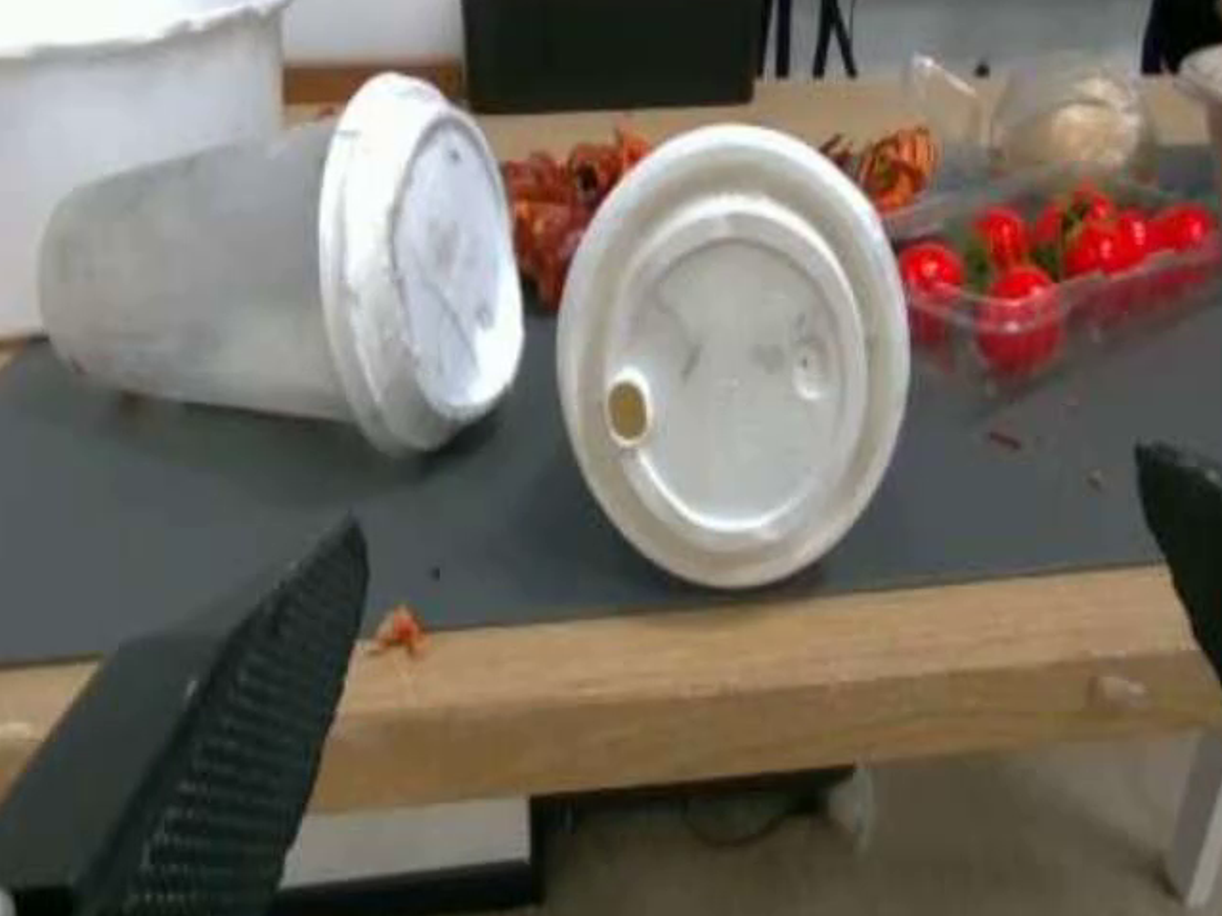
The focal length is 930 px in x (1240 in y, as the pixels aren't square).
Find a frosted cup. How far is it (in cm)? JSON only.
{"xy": [322, 270], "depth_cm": 25.5}
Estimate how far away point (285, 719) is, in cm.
9.3
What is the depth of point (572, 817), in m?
1.236
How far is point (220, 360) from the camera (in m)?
0.295
